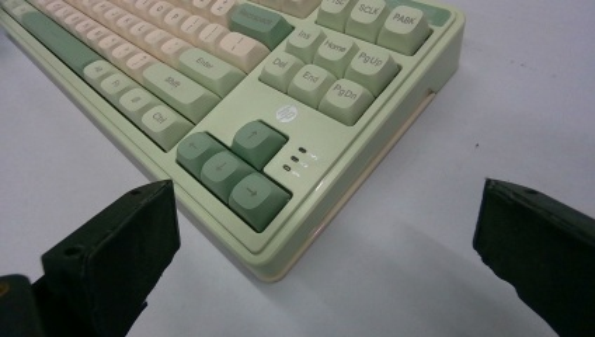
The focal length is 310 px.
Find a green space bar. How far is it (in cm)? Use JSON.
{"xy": [77, 55], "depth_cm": 19.4}
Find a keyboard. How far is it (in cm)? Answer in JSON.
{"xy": [258, 96], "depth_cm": 14.7}
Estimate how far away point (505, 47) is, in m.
0.171
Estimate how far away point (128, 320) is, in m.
0.068
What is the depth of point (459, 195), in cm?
13.0
